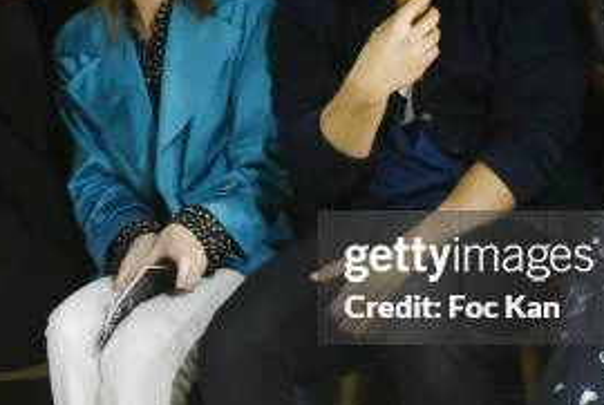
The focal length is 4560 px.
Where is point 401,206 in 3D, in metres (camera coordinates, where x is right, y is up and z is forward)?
(0.16, -0.01, 7.29)

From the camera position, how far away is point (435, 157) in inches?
287

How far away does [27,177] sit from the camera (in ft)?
25.8

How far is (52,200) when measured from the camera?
313 inches

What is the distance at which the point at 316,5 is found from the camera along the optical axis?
24.5 feet

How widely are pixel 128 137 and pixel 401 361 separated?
1009mm

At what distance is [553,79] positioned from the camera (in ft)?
23.3

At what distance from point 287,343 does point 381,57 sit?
47 centimetres

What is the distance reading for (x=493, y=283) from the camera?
7.12m

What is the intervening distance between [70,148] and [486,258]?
48.7 inches

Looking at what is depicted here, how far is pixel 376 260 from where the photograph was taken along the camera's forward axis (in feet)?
23.7

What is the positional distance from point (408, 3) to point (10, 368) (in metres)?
1.08

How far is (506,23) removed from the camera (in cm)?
722

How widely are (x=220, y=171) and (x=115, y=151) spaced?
11.0 inches

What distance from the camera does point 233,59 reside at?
7684 millimetres

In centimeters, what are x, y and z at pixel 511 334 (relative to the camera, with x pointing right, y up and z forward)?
(32, -20, 707)

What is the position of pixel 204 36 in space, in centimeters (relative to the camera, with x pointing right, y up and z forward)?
(-16, 28, 768)

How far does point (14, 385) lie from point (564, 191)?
1354 mm
